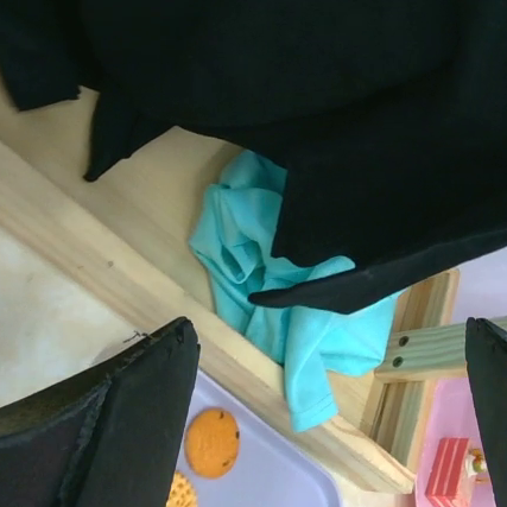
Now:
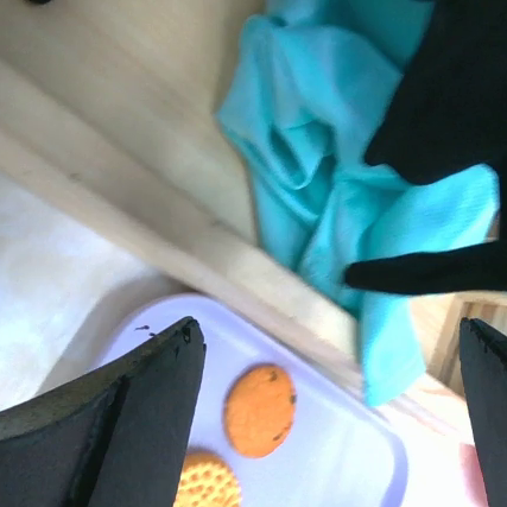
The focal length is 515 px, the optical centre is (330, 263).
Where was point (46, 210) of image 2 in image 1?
[83, 295]
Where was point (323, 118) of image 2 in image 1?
[251, 237]
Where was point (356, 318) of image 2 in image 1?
[282, 367]
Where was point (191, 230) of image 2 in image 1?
[172, 298]
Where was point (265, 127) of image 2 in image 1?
[219, 247]
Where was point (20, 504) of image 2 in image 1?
on the gripper
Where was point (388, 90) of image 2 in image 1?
hidden
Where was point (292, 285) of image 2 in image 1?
[237, 338]
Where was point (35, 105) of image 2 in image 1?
[94, 227]
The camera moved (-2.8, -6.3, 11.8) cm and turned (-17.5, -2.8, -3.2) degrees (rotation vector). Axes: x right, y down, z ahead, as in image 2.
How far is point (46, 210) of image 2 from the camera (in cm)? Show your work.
Same point in image 1: (83, 295)
Lens distortion: small
With the camera's turn undone = (83, 295) rotated by (17.5, 2.8, 3.2) degrees = (109, 123)
Disparity in y = 123 − 210 = -87 px
Pixels from centre = 123 − 263 = -140 px
Depth = (focal length × move down − pixels from centre × move ahead) ÷ disparity = (515 × (-6.3) − (-140) × 11.8) ÷ (-87) = (-3244.5 − (-1652)) ÷ (-87) = -1592.5 ÷ (-87) = 18.3 cm
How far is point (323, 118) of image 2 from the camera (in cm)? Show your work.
Same point in image 1: (251, 237)
Lens distortion: small
With the camera's turn undone = (251, 237) rotated by (17.5, 2.8, 3.2) degrees = (279, 68)
Disparity in y = 68 − 118 = -50 px
Pixels from centre = 68 − 263 = -195 px
Depth = (focal length × move down − pixels from centre × move ahead) ÷ disparity = (515 × (-6.3) − (-195) × 11.8) ÷ (-50) = (-3244.5 − (-2301)) ÷ (-50) = -943.5 ÷ (-50) = 18.9 cm
